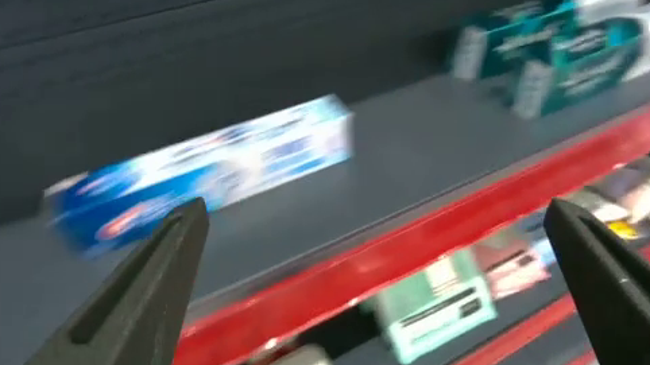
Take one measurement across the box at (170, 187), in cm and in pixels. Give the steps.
True size ~ 21.3 cm
Edge pixels: (57, 224), (349, 129)
Size in pixels = sqrt((349 - 57)**2 + (224 - 129)**2) = 307 px
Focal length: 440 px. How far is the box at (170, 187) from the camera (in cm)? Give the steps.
Distance from the camera = focal length * true size / size in pixels = 440 * 21.3 / 307 = 30.5 cm
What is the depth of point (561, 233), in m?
0.12
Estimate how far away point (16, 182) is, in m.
0.38
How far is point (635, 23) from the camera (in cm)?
38.9
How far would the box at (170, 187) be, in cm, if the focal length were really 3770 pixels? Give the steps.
Distance from the camera = focal length * true size / size in pixels = 3770 * 21.3 / 307 = 261.6 cm
